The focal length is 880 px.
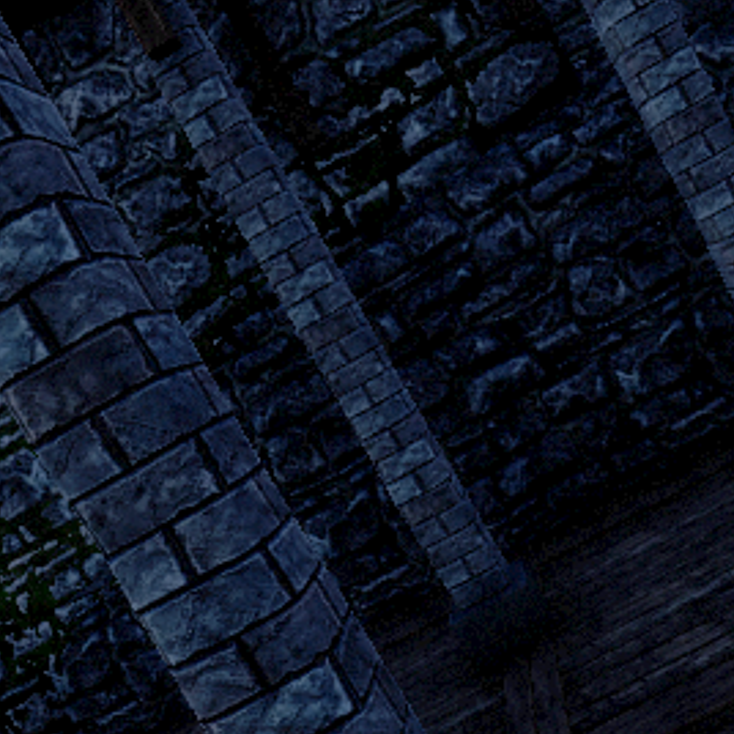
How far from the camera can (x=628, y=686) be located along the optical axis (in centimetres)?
414

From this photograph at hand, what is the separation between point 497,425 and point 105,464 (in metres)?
5.46

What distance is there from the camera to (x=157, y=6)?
5.19 meters

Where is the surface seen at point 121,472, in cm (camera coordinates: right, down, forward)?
(-56, 25, 208)

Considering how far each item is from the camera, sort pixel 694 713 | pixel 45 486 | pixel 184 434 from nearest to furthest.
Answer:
pixel 184 434 < pixel 694 713 < pixel 45 486

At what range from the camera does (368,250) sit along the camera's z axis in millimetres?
7647

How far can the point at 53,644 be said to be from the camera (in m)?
8.55

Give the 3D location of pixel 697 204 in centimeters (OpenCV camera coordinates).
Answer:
(196, -95, 505)

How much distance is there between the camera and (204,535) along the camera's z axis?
207 cm

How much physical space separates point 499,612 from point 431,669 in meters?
0.91

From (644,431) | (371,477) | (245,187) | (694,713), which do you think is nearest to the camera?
(694,713)

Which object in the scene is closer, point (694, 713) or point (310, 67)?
point (694, 713)

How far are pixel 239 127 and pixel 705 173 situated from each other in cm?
273

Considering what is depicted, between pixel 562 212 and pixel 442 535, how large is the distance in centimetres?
313

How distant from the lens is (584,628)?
507 cm

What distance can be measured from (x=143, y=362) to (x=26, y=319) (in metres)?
0.28

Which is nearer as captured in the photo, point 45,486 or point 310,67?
point 310,67

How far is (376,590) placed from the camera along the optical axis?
24.9 feet

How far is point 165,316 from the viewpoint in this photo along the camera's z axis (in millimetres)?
2278

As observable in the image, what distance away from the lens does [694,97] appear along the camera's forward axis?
4.93 metres

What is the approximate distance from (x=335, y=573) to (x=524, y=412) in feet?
7.16

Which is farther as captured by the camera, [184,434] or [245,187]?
[245,187]

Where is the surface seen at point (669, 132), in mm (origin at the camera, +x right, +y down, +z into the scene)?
(1762, -1344, 4980)
